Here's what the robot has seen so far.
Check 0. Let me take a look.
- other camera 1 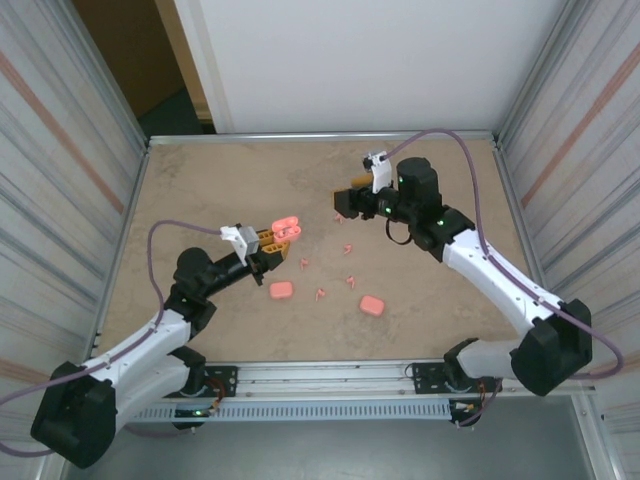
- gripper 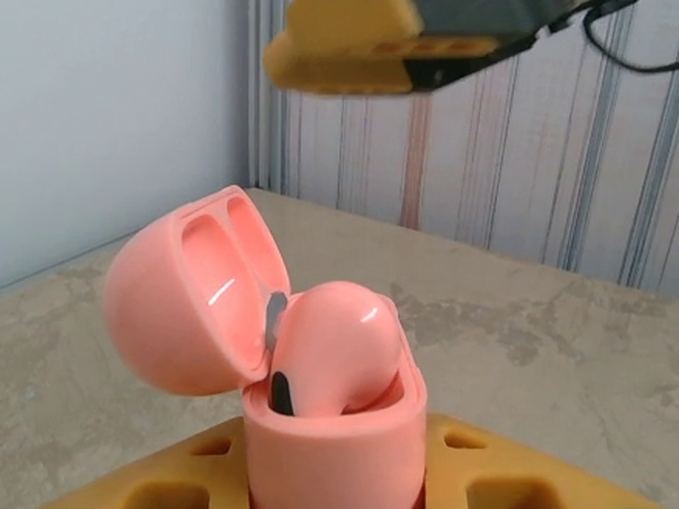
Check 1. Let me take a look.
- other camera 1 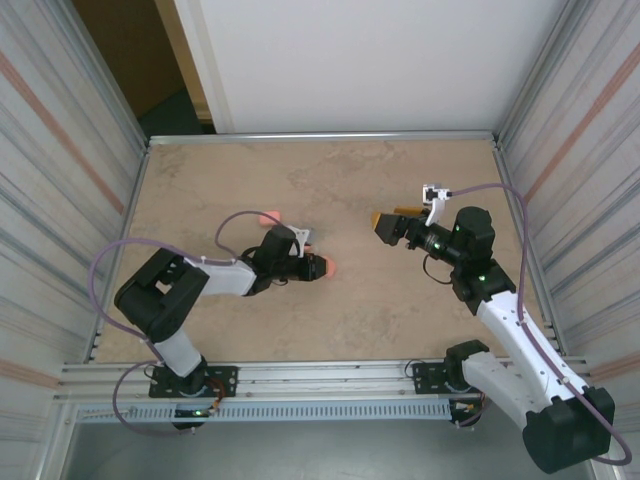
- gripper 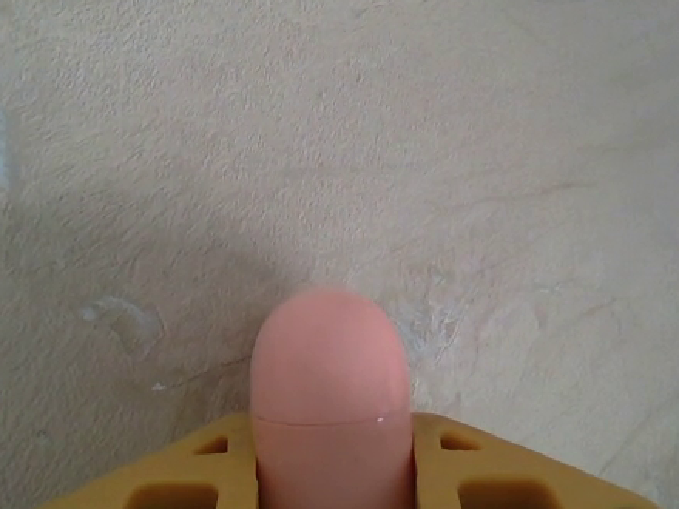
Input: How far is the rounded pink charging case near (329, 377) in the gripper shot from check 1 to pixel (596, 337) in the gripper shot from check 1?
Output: Approximately 16.4 centimeters
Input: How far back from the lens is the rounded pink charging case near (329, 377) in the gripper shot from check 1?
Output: Approximately 7.2 centimeters
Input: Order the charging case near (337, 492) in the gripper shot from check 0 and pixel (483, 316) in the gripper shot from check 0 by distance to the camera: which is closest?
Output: The charging case near (337, 492) in the gripper shot from check 0
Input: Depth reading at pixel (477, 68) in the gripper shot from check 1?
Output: Approximately 18.7 centimeters
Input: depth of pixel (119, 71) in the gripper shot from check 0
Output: Approximately 75.4 centimeters
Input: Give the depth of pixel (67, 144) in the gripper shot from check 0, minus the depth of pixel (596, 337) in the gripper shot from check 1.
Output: 51.2 centimeters
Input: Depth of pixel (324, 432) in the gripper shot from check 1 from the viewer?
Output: Approximately 7.0 centimeters
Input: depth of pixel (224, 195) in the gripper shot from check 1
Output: Approximately 12.5 centimeters
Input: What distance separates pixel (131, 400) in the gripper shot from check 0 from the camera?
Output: Approximately 46.4 centimeters
